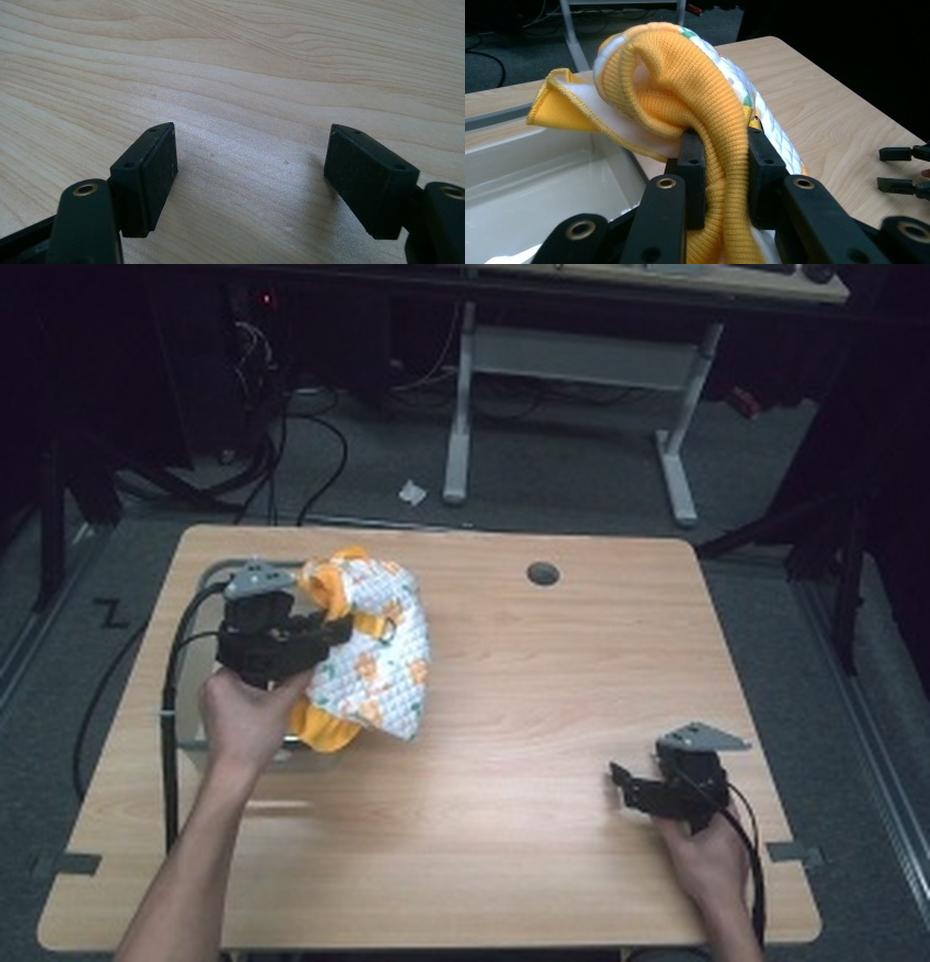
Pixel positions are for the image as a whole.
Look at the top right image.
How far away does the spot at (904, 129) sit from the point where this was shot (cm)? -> That's 46.8 cm.
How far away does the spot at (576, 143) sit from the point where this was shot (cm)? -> That's 28.7 cm.
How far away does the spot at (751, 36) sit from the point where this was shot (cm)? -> That's 140.8 cm.
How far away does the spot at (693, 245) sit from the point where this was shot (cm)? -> That's 8.2 cm.
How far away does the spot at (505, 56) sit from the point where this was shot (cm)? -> That's 132.7 cm.
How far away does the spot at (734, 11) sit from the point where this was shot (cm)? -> That's 233.9 cm.
